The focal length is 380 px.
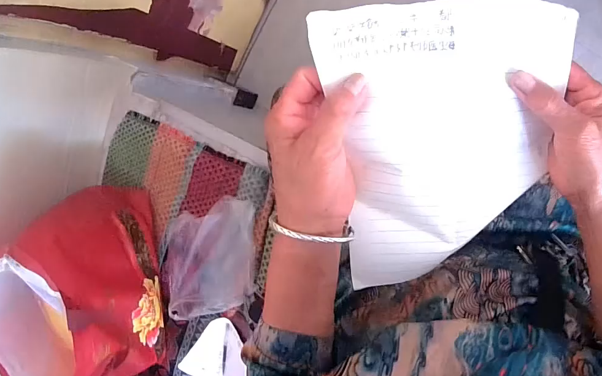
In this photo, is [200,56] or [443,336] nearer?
[443,336]

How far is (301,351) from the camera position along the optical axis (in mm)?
296

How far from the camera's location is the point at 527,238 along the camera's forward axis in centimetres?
40.6

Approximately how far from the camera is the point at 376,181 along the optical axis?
11.14 inches

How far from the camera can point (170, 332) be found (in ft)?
2.17

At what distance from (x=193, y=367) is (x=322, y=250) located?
0.48 meters

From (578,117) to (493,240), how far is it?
0.816ft

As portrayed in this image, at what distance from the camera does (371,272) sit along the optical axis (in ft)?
1.04

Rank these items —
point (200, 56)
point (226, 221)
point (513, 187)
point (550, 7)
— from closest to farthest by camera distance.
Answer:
point (550, 7) → point (513, 187) → point (226, 221) → point (200, 56)

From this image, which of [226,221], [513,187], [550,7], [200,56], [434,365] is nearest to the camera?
[550,7]

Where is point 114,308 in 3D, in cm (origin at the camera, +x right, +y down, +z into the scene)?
(-28.4, 16.4, 48.9)

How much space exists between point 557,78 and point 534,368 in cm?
20.2

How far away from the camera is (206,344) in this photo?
613mm

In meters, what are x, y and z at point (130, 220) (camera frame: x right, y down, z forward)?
(-0.291, 0.046, 0.591)

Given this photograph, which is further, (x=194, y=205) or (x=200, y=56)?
(x=200, y=56)

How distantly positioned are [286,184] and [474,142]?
13.8cm

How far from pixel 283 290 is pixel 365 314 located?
0.11 meters

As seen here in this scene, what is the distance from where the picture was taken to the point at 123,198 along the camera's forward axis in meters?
0.61

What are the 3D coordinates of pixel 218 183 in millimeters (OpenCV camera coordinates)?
(-136, -9, 614)

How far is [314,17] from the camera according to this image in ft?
0.70

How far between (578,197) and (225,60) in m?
1.08

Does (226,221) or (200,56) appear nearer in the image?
(226,221)

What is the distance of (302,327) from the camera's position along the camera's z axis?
0.959 ft
